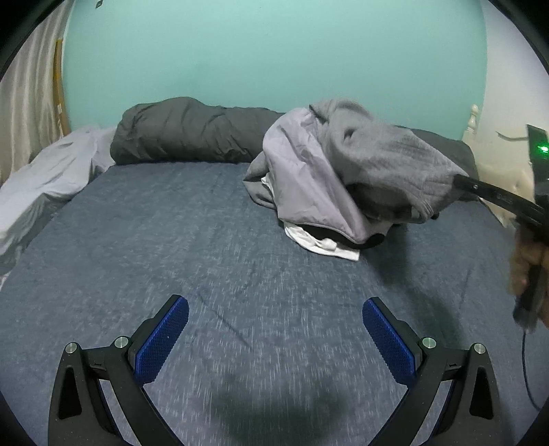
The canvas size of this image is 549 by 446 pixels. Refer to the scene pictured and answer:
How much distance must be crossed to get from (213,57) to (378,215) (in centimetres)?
98.5

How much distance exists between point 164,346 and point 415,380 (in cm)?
11.1

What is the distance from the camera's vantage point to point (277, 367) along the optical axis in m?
0.25

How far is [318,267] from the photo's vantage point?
1.340ft

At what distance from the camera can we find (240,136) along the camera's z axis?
0.68 m

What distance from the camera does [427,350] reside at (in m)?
0.06

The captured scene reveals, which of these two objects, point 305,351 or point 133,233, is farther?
point 133,233

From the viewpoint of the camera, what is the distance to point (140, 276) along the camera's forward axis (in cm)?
33.4

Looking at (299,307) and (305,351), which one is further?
(299,307)

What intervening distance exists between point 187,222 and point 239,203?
0.492ft

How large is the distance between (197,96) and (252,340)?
104.2 centimetres

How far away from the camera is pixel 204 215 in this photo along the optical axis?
0.50 meters

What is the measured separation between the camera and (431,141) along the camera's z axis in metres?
0.73

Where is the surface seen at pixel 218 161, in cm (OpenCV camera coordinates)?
(-21.3, -25.9, 71.5)

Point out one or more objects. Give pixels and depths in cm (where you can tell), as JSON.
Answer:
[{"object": "smooth lilac-grey garment", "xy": [305, 178], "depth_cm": 44.2}, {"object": "pale lilac-grey sheet", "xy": [45, 182]}, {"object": "plain teal wall", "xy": [275, 55], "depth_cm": 70.8}, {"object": "crumpled white garment", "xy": [319, 242], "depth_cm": 44.9}]

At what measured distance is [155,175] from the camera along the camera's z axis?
626 millimetres

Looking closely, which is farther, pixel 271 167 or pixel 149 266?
pixel 271 167

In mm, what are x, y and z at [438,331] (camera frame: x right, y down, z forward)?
(323, 196, 292)
